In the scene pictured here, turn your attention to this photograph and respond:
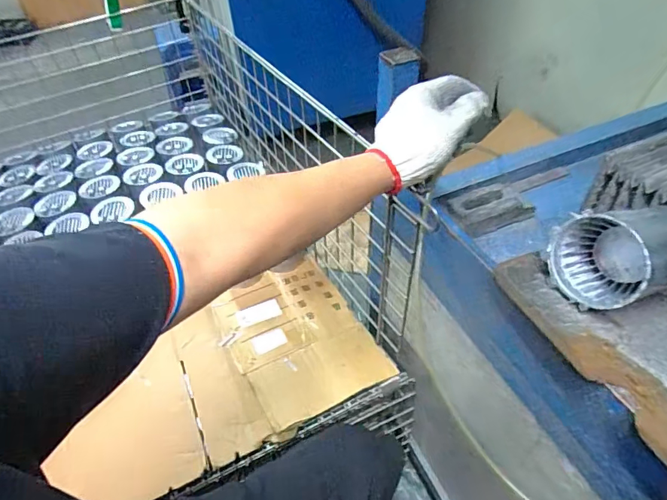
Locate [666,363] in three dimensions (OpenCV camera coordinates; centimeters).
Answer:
(30.6, 10.5, 42.2)

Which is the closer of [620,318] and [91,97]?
[620,318]

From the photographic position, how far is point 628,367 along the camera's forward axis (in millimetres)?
417

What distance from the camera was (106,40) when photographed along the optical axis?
1.07 metres

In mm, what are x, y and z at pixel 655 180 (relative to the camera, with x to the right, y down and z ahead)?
(351, -75, 499)

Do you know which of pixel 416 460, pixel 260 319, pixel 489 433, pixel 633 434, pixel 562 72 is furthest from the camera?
pixel 562 72

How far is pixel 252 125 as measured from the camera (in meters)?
1.04

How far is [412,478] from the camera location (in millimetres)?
1094

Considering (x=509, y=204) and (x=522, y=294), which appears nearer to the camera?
(x=522, y=294)

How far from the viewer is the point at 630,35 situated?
5.237 ft

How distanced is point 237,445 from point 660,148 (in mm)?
682

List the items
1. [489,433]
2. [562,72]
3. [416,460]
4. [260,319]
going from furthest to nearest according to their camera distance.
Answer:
[562,72]
[416,460]
[260,319]
[489,433]

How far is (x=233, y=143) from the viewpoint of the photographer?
1.12 meters

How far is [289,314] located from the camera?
0.85m

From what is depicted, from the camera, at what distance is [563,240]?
47.6 cm

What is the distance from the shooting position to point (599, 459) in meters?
0.46

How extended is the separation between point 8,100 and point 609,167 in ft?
4.23

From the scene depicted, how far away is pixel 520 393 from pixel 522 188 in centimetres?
41.2

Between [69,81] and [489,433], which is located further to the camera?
[69,81]

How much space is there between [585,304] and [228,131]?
0.93 m

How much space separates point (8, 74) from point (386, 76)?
0.99 m

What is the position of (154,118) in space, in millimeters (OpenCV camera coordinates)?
(-511, -373, 1237)

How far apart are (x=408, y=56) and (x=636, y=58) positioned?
4.842 ft
